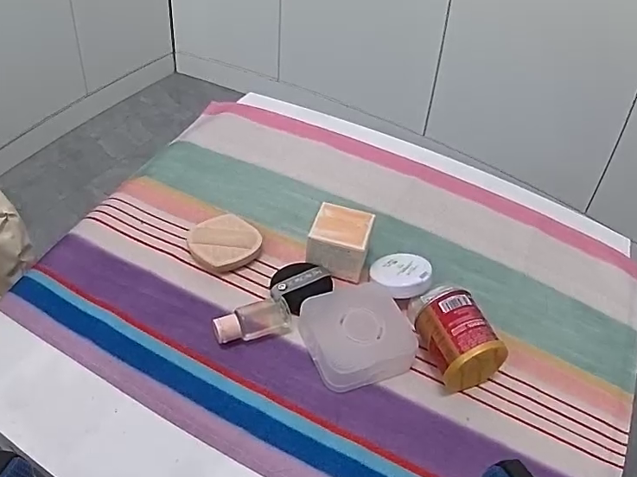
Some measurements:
Question: For a viewer looking at a mirror reflection of this photo, which item sits on the left-hand side, the small bottle at pixel column 256, row 321 or the white jar at pixel column 400, row 274? Format: JSON
Answer: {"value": "the white jar"}

Question: A gripper sweeps horizontally across the image from the right edge to the left edge. Which does it pass first, the small bottle at pixel column 256, row 321 or the red can at pixel column 461, row 339? Format: JSON
Answer: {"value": "the red can"}

Question: Consider two statements: the black compact at pixel column 301, row 285 is to the right of the white jar at pixel column 400, row 274, and the black compact at pixel column 301, row 285 is to the left of the white jar at pixel column 400, row 274. Which statement holds, the second claim or the first claim? Format: JSON
Answer: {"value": "the second claim"}

